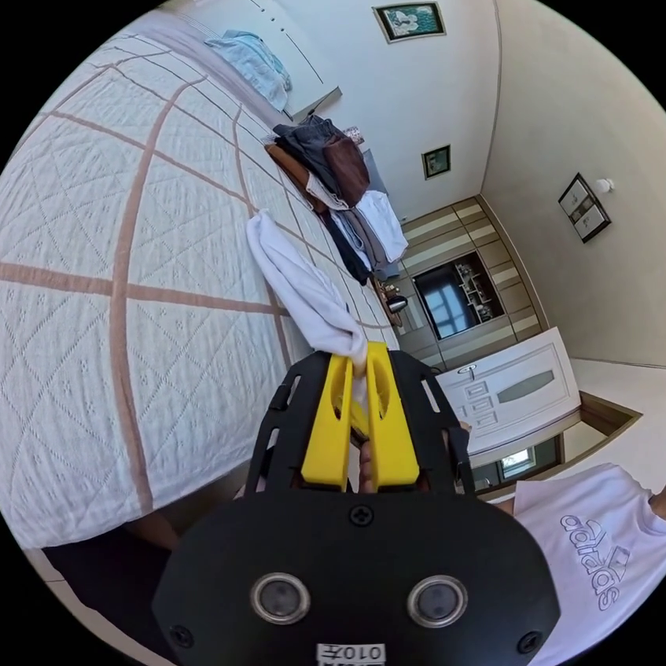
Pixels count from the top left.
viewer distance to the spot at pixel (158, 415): 12.4 centimeters.
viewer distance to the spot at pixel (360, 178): 73.2 centimeters.
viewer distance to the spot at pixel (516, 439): 161.0 centimeters.
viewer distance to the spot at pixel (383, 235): 75.3 centimeters.
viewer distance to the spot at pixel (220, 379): 18.4 centimeters.
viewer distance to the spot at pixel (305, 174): 61.1 centimeters.
